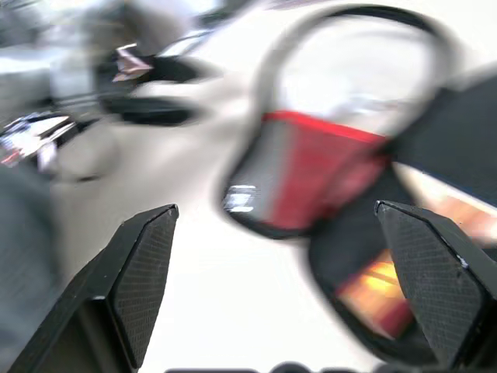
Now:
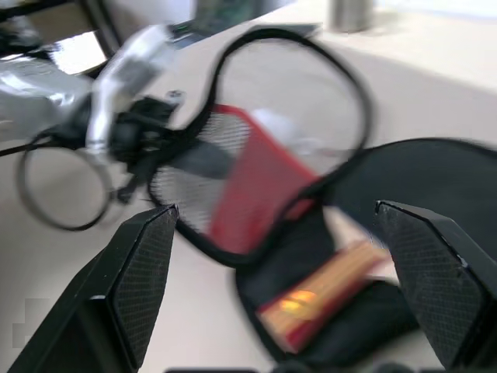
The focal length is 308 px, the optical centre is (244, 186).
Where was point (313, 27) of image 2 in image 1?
out of view
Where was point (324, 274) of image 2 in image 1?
hidden
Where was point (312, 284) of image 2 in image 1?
hidden
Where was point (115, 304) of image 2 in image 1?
on the gripper
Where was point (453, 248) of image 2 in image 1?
on the gripper
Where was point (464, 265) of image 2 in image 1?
on the gripper
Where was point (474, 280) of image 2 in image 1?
on the gripper
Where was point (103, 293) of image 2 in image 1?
on the gripper
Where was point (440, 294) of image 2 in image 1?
on the gripper
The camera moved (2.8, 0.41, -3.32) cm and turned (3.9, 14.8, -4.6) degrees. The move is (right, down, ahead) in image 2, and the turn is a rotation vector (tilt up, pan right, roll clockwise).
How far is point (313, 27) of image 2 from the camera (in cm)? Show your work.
In image 1: out of view, so can't triangulate
Estimated depth ≈ 63.5 cm
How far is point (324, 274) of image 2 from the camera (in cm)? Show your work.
In image 1: hidden, so can't triangulate
Estimated depth ≈ 22.8 cm
